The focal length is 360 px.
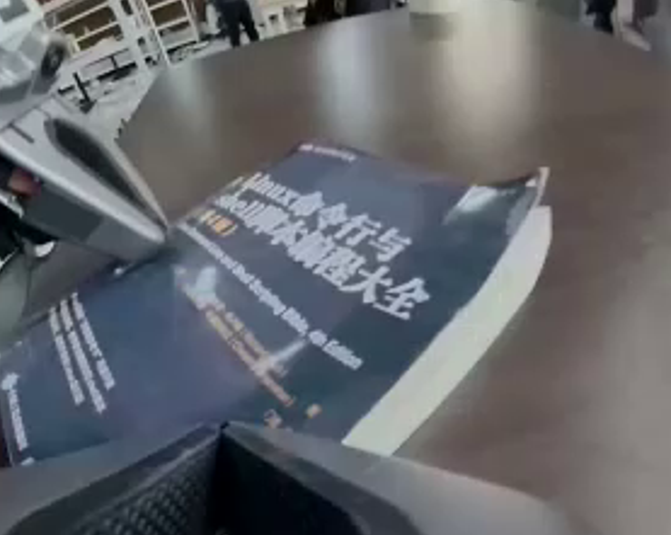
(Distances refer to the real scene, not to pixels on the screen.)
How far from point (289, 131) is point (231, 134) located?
0.072 metres

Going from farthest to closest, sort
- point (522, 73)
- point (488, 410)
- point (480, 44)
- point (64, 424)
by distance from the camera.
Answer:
point (480, 44), point (522, 73), point (488, 410), point (64, 424)

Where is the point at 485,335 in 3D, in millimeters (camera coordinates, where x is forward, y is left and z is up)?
(167, -67, -30)

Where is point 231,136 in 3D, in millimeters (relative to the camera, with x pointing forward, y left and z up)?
(382, 111, 147)

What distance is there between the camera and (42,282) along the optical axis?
246 millimetres

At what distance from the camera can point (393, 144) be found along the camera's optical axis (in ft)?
1.064

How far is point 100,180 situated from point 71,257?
15.7cm

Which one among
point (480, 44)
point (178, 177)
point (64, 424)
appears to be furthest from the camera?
point (480, 44)

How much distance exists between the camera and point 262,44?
26.61 inches

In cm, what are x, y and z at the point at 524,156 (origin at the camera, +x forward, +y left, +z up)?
(29.0, -15.5, 8.6)

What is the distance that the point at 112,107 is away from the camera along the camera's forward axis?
7.220 feet

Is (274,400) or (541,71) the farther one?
(541,71)

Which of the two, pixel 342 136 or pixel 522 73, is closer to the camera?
pixel 342 136

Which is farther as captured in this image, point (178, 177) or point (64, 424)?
point (178, 177)

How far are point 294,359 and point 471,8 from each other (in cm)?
82.4

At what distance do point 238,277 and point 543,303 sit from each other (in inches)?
6.34

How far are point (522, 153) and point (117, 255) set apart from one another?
0.306 meters

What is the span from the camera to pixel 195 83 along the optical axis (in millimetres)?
564

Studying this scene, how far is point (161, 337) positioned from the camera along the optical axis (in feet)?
0.511

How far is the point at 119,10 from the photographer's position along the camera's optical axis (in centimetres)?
167.4

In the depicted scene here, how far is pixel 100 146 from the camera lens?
17.6 cm

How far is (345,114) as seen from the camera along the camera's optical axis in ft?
1.244

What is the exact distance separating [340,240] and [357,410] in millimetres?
85
